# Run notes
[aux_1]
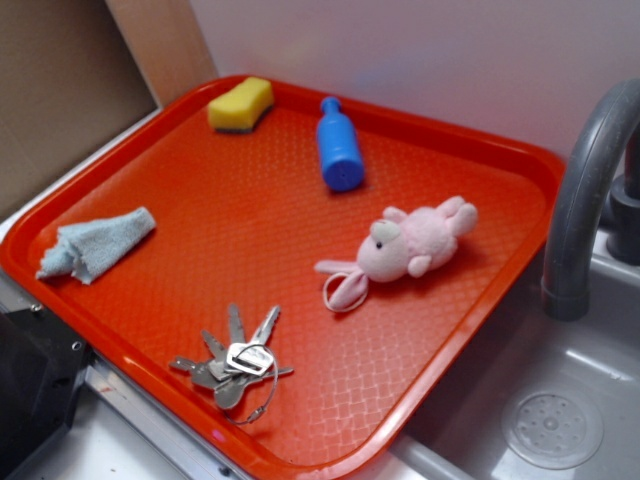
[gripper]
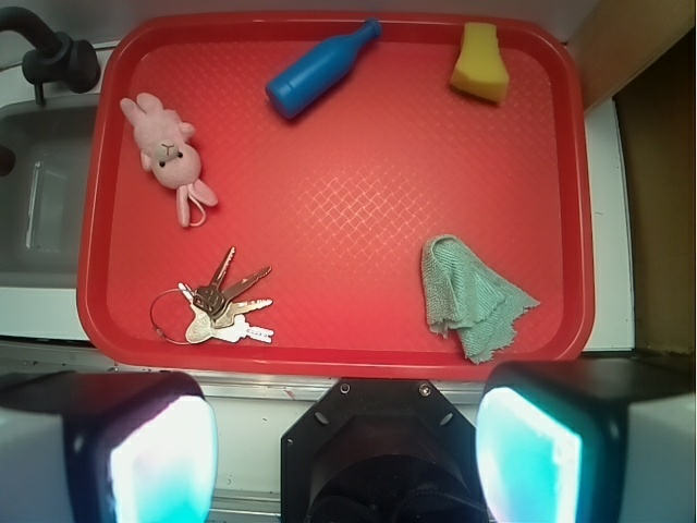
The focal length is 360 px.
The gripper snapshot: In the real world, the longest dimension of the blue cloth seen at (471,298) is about 94mm.
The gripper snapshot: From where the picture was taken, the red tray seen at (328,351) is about 287mm away.
